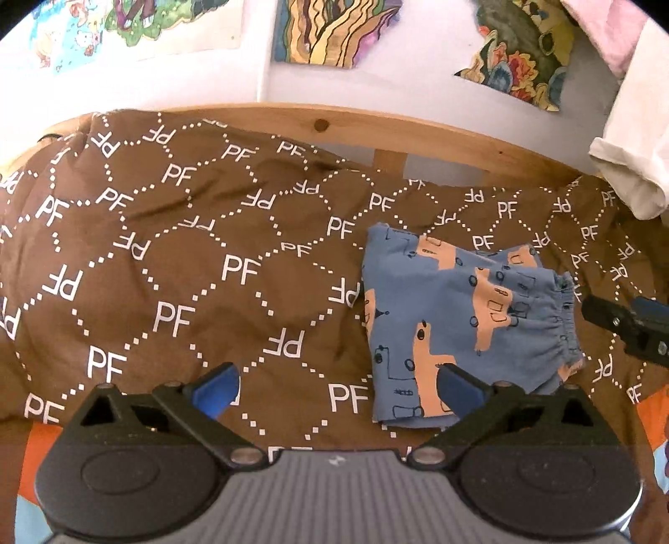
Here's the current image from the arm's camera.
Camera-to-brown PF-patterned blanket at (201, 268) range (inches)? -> about 9.7 in
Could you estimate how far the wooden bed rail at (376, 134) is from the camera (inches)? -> about 15.8 in
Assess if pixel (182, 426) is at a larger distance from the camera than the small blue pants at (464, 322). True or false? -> false
